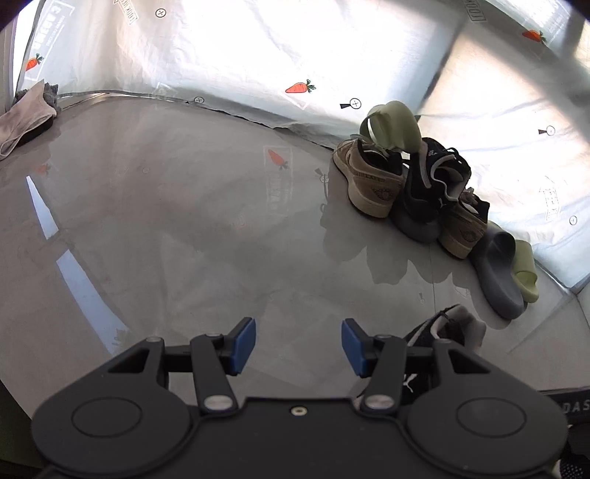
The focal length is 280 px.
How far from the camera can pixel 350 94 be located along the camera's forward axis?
0.570 metres

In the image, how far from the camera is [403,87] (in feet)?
1.647

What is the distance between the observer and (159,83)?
604 mm

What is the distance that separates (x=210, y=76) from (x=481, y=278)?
0.796m

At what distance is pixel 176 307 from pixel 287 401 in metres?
0.214

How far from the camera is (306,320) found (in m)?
0.276

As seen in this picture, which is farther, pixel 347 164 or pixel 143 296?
pixel 347 164

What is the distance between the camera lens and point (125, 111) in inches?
20.43

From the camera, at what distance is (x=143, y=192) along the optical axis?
0.337 meters

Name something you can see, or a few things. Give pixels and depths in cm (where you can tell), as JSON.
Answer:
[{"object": "crumpled cloth", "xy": [25, 114]}, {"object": "grey-blue slide", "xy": [497, 273], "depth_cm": 40.9}]

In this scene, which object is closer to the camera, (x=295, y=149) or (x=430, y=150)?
(x=430, y=150)

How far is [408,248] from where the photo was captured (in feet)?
1.372

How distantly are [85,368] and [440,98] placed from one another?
74.4 cm

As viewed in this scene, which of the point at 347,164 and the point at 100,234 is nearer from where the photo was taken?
the point at 100,234

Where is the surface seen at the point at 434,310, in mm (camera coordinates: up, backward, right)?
(-75, -339, 183)

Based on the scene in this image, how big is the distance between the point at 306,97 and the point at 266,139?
6.94 inches

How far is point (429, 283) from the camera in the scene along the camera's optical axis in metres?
0.375

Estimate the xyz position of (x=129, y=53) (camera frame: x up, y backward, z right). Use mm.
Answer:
(591, -514, -498)
